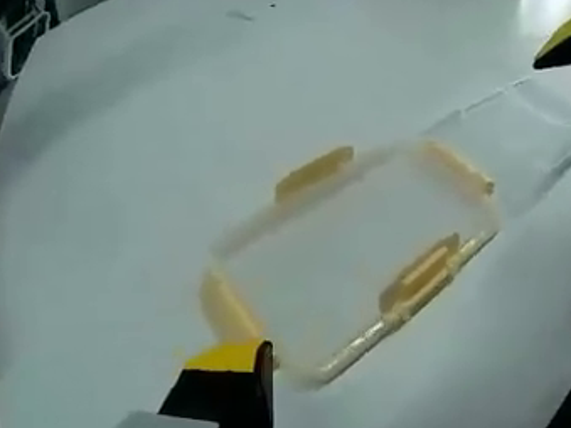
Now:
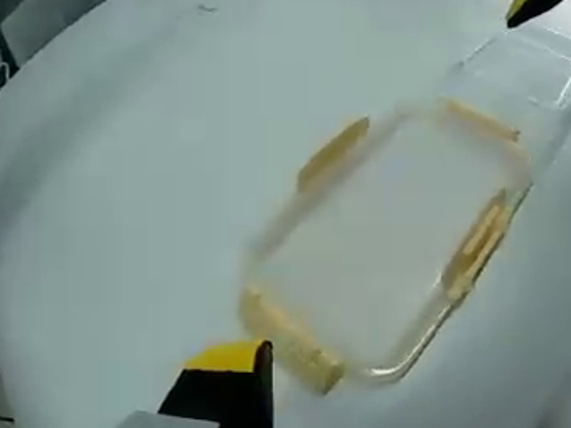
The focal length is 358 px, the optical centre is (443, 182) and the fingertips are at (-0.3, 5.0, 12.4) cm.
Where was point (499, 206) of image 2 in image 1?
[449, 247]
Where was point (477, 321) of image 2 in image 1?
[410, 349]
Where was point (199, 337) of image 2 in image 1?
[165, 317]
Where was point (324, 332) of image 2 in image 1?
[271, 328]
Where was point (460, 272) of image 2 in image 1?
[399, 300]
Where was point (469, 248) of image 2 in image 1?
[408, 280]
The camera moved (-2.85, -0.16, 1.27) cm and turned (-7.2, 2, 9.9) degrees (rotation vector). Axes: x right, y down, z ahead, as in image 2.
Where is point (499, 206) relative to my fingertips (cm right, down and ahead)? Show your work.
Match in image 1: (449, 247)
Lens distortion: small
Corrected for the turn = (449, 247) rotated by (7.2, -2, -9.9) degrees = (444, 201)
Disparity in x = 444 - 499 = -55 px
Pixels from centre = 444 - 443 = 1 px
Depth = (focal length · move right - pixels from centre · move ahead) / disparity = (358 · (-2.85) - 1 · 1.27) / (-55) = (-1020.3 - 1.27) / (-55) = -1021.57 / (-55) = 18.6 cm
Right of the camera = (x - centre x) · depth / focal length = (499 - 443) · 18.6 / 358 = 2.9 cm
Down from the camera = (y - centre y) · depth / focal length = (206 - 182) · 18.6 / 358 = 1.2 cm
From the fingertips = (right, down, depth) - fingertips = (2.9, 1.2, 18.6) - (-0.3, 5.0, 12.4) = (3.2, -3.8, 6.2) cm
Between the fingers? no
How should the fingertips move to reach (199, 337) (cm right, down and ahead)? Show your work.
Match in image 1: (165, 317)
Lens distortion: too large to triangulate
Depth ≈ 14.5 cm
Right of the camera ≈ -13.0 cm
Down from the camera ≈ 8.3 cm
From the fingertips = (right, down, depth) - fingertips = (-13.0, 8.3, 14.5) - (-0.3, 5.0, 12.4) = (-12.7, 3.3, 2.1) cm
Between the fingers? no
